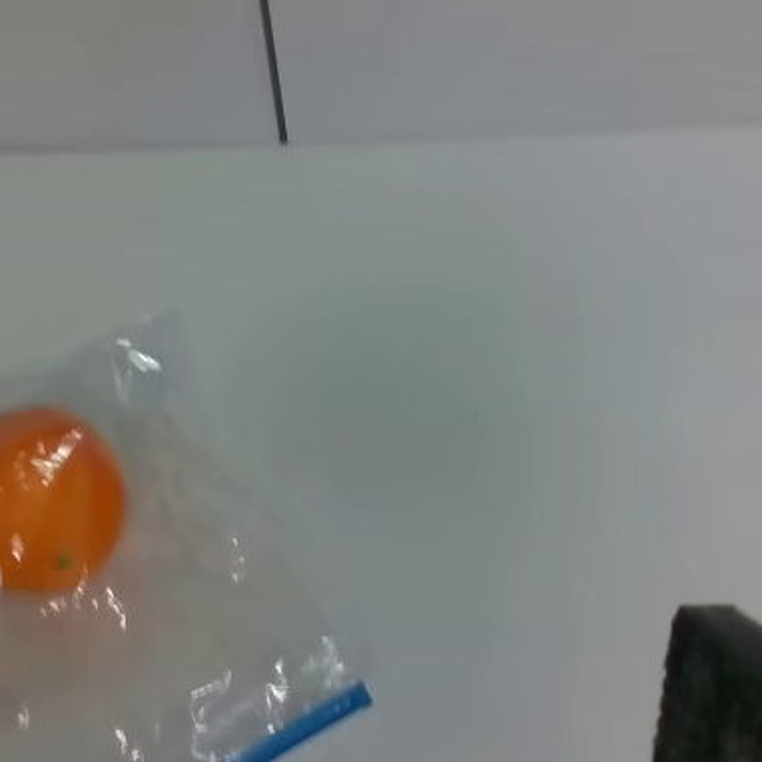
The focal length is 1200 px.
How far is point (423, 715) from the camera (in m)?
0.443
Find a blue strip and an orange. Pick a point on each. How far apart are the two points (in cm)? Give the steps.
Blue strip: at (356, 699), depth: about 45.1 cm
Orange: at (32, 487), depth: about 48.0 cm
Gap in the image plane: about 14.8 cm
Depth gap = 48.0 - 45.1 = 2.9 cm
Distance = sqrt(gap in the image plane^2 + depth gap^2) = sqrt(14.8^2 + 2.9^2) = 15.1 cm
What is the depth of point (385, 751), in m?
0.437
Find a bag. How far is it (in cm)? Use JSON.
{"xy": [98, 707], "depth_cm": 46.6}
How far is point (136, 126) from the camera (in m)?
0.651
